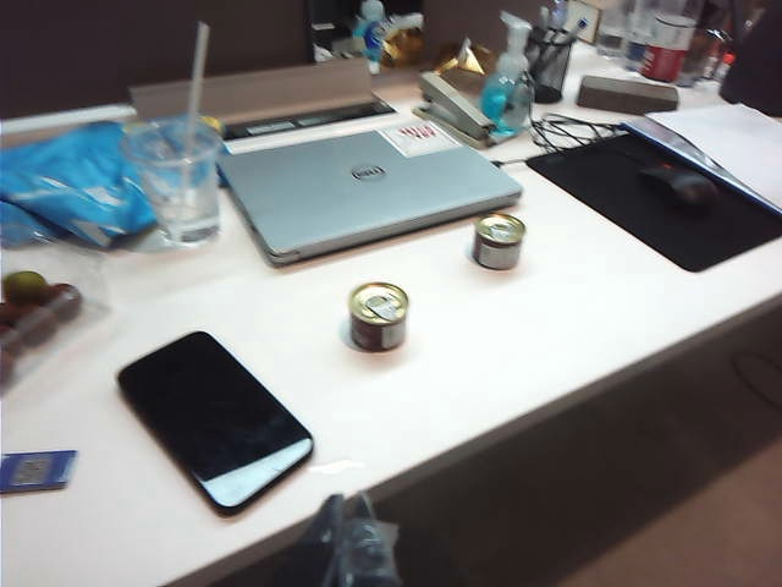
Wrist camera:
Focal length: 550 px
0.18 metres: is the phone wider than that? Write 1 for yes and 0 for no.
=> 0
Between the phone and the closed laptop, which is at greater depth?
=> From the camera's viewpoint, the farther of the phone and the closed laptop is the closed laptop.
